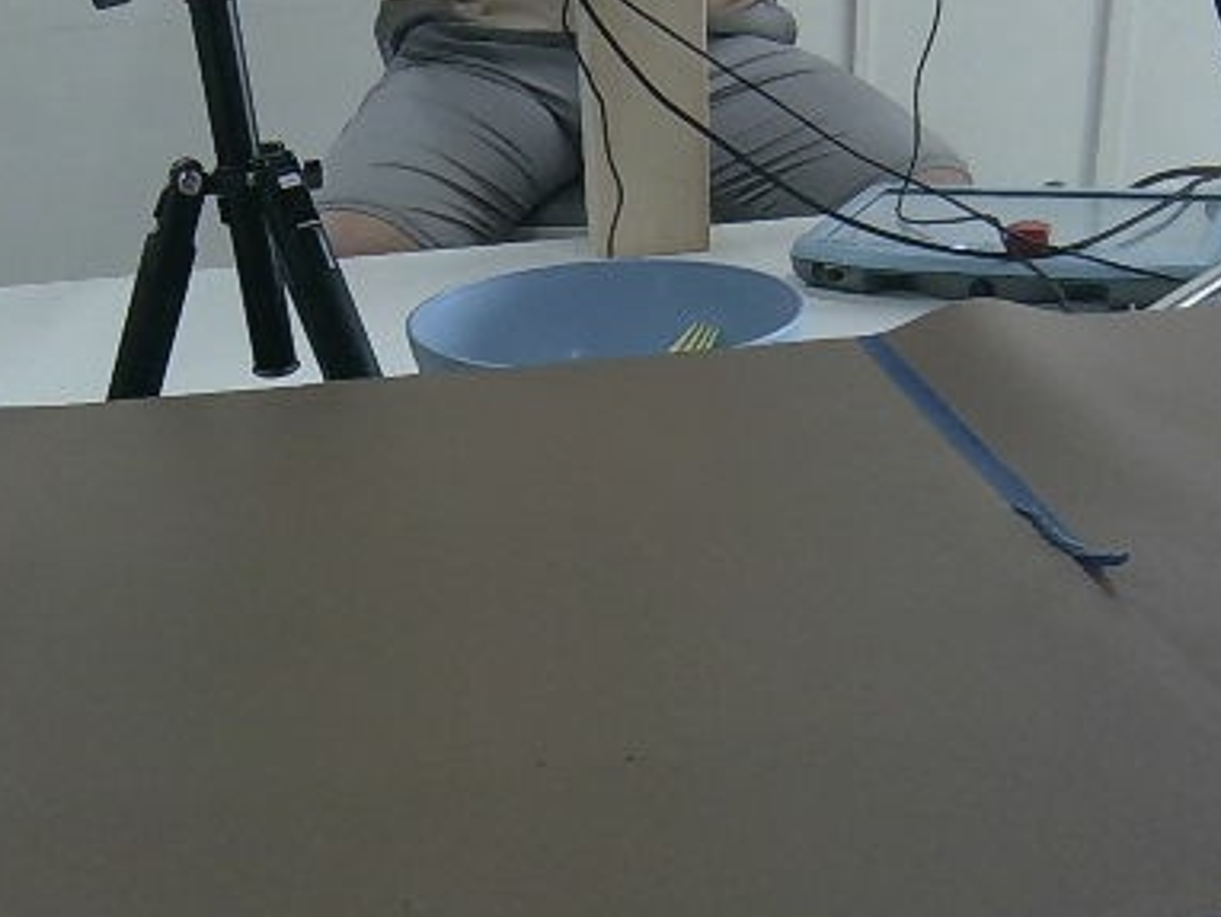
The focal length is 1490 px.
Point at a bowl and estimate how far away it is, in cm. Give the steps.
Position in the image: (567, 311)
Opposite edges: (407, 330), (798, 289)
Size in the image = √((798 - 407)² + (330 - 289)²) = 393 px
Actual size ≈ 19.8 cm
Distance from the camera = focal length · actual size / size in the image = 1490 · 19.8 / 393 = 75.1 cm
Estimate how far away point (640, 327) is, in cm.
80.9
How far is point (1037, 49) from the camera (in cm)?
240.8
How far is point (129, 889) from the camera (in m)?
0.331
